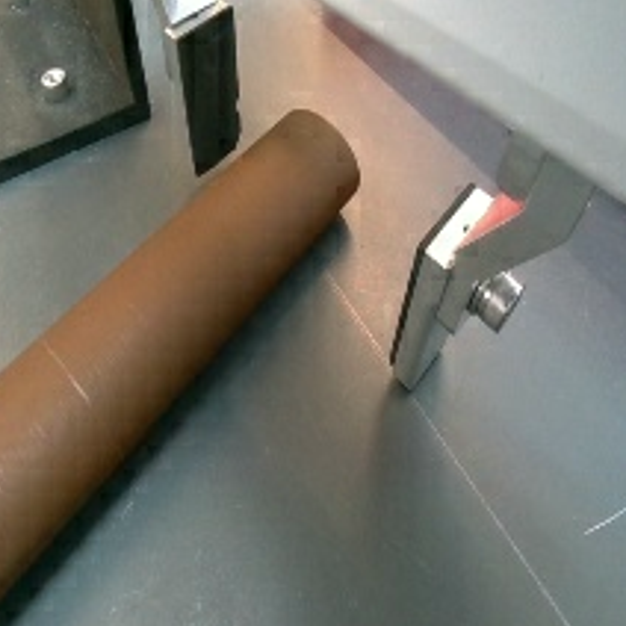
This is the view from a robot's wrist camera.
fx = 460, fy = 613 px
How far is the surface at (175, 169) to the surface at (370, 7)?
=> Roughly 11.7 centimeters in a straight line.
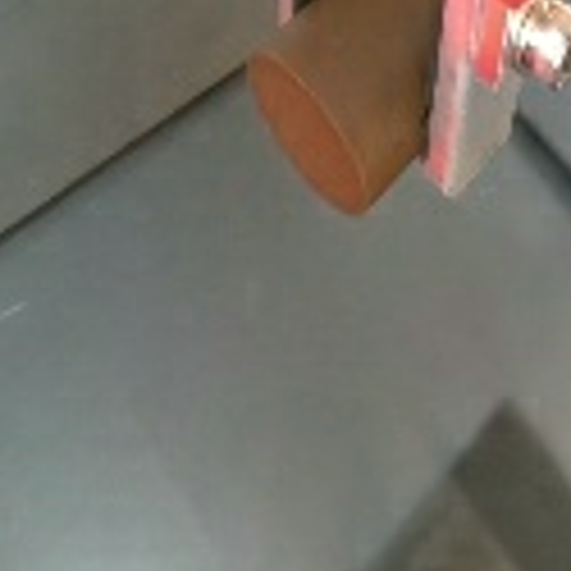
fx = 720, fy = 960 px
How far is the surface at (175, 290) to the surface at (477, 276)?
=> Roughly 15.9 centimeters in a straight line.
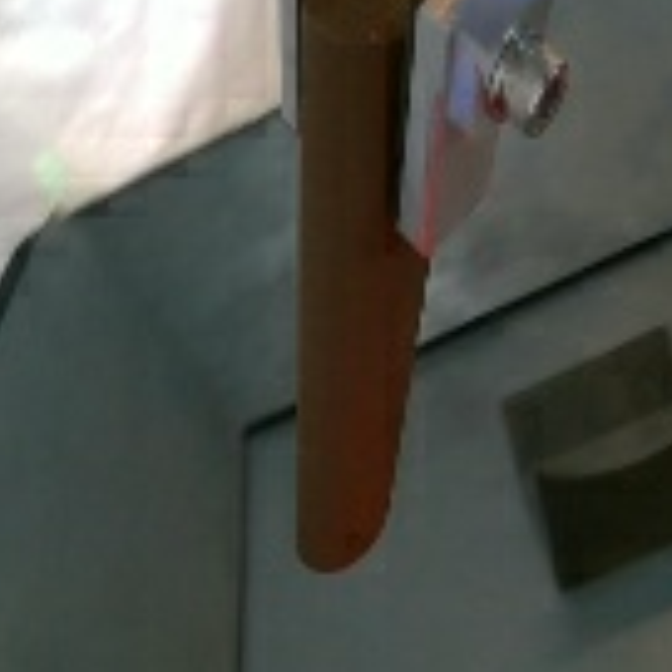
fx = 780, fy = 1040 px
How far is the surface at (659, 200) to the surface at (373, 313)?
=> Roughly 56.3 centimeters in a straight line.
